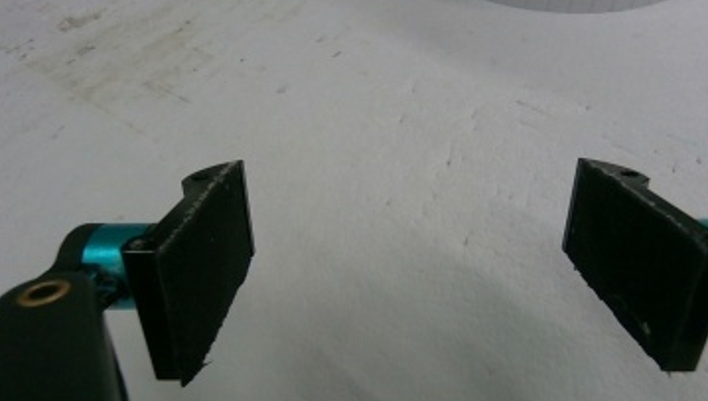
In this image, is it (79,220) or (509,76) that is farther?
(509,76)

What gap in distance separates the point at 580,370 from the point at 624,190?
2.08 inches

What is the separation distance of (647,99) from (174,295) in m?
0.18

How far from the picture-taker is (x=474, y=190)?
14.3cm

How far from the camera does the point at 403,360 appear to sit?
4.40 inches

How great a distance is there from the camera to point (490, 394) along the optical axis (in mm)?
104

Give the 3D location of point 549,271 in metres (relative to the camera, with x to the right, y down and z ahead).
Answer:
(0.057, 0.021, 0.123)

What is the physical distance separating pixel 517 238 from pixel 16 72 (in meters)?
0.24

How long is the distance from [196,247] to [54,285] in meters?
0.02

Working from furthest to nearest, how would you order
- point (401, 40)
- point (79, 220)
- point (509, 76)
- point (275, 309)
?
1. point (401, 40)
2. point (509, 76)
3. point (79, 220)
4. point (275, 309)

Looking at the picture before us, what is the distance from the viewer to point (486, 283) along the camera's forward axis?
12.3 cm

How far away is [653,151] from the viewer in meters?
0.15

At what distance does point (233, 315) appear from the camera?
0.12 meters

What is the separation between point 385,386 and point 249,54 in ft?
0.52

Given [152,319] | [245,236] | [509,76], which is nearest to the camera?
[152,319]

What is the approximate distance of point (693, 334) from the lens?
6.6 centimetres

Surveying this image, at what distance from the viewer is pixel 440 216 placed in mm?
138

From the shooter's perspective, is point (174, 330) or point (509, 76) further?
point (509, 76)

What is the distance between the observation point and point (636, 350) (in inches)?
4.20

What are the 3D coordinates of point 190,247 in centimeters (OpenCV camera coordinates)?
(-2.9, 0.9, 7.9)

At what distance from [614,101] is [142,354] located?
0.608ft

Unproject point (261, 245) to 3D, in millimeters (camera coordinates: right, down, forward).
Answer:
(-29, 15, 138)
